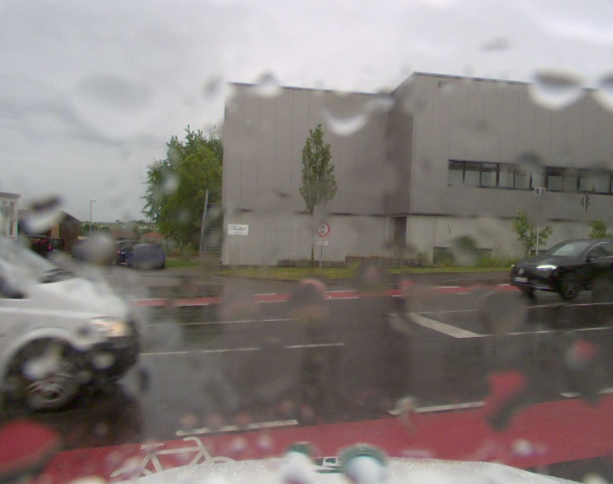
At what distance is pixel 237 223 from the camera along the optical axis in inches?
1297

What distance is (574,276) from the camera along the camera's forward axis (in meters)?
14.1

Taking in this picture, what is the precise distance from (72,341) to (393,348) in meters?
4.42

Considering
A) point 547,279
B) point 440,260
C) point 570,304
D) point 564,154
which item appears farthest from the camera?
point 564,154

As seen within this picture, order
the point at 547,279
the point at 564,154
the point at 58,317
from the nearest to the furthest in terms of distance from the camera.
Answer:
the point at 58,317 → the point at 547,279 → the point at 564,154

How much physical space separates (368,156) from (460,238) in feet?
26.3

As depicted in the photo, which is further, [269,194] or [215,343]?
[269,194]

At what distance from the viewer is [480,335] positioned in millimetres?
8901

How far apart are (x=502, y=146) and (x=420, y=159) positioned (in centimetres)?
480

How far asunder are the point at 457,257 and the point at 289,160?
11.7 meters

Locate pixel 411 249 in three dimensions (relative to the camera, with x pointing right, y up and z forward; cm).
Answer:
(579, -38, 2919)

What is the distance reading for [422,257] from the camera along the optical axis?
28.9 metres

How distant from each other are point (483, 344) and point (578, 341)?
159cm

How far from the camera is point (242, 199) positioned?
32.8m

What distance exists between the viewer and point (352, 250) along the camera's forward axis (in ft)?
111

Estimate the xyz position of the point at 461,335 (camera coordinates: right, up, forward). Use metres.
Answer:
(2.61, -1.54, 8.94)

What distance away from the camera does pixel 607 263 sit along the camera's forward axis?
14.4m

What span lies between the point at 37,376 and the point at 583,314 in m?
10.3

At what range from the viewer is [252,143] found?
32.7 m

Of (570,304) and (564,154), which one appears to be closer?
(570,304)

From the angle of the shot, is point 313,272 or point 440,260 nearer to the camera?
point 313,272

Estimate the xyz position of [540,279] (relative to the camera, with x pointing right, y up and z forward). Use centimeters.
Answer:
(650, -102, 1472)

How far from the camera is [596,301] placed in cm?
1405
